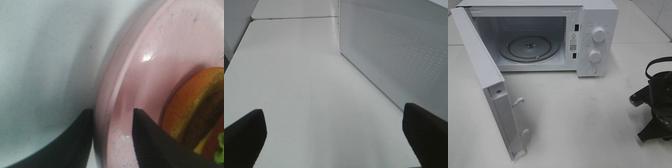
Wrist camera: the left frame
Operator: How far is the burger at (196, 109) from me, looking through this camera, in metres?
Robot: The depth is 0.138 m.
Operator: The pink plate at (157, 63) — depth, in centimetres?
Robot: The depth is 13.5 cm.
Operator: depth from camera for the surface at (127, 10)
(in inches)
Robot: Looks like 4.8 in.
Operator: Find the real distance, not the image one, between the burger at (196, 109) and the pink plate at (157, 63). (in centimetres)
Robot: Around 4.7 cm.
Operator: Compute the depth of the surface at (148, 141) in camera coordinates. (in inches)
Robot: I'd say 3.2 in.
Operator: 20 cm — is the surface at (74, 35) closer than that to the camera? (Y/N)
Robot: Y
